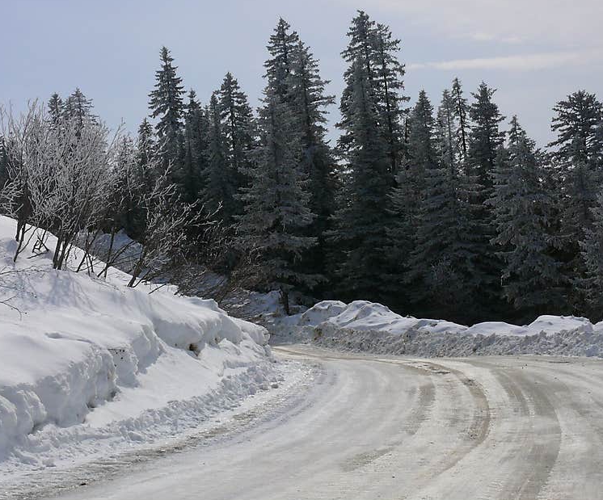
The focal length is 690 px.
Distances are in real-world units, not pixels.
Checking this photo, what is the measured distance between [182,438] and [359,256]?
1080 inches

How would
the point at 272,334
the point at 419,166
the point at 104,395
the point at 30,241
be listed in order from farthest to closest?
the point at 419,166 > the point at 272,334 > the point at 30,241 > the point at 104,395

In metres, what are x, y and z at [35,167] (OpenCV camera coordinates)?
(-6.03, -1.87, 15.55)

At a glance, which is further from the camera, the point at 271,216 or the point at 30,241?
the point at 271,216

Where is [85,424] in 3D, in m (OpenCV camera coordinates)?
(-2.78, 2.25, 8.79)

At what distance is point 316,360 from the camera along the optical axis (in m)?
19.9

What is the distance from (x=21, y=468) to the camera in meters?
7.25

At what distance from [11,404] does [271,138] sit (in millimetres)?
28656

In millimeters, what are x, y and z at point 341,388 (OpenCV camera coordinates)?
(777, 2703, 13438)

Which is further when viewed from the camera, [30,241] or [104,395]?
[30,241]

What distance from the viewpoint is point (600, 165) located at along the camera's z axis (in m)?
40.9

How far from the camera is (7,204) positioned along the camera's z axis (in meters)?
16.1

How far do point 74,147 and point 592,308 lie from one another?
22.8m

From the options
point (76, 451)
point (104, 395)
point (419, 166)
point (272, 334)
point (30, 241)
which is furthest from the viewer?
point (419, 166)

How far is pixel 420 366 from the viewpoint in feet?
54.4

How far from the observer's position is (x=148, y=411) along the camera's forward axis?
9891 millimetres

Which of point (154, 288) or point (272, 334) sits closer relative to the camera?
point (154, 288)

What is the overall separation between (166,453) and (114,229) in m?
12.1

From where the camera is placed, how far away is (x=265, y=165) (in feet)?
116

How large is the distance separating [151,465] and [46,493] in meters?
1.40

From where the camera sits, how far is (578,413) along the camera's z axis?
9.55m

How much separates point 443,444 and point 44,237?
11.9 metres

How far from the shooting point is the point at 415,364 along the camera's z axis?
17081mm
